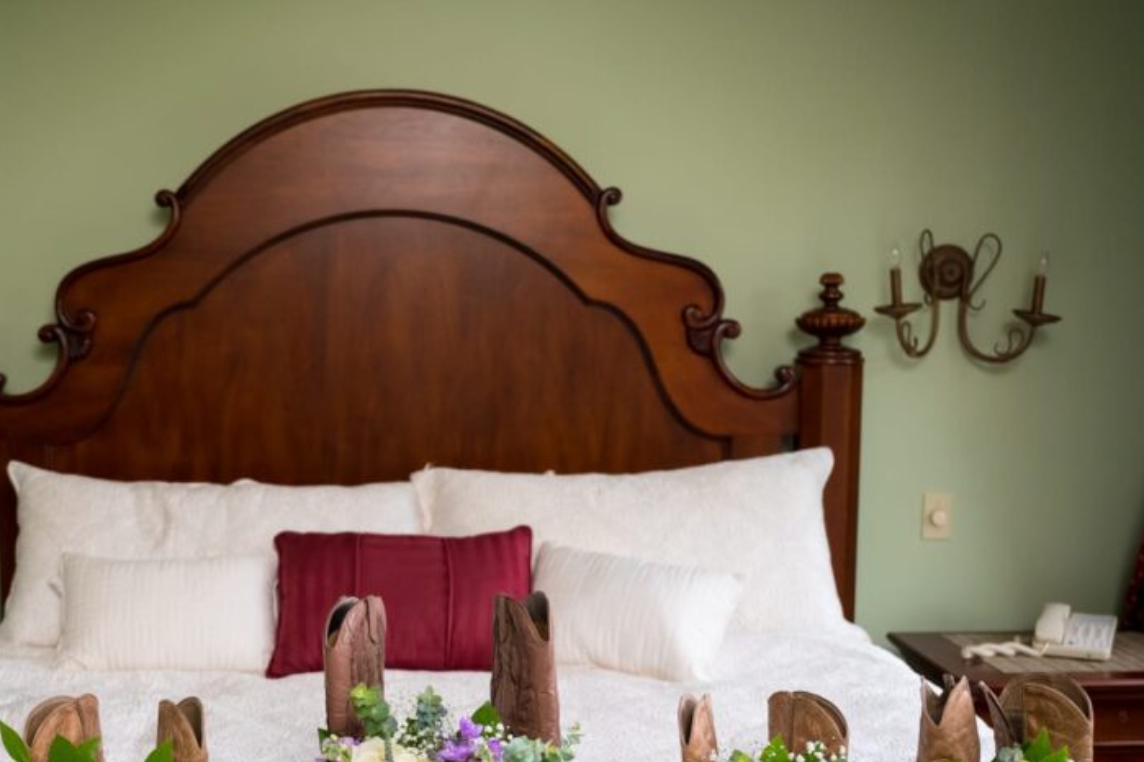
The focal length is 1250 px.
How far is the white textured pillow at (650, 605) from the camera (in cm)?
235.2
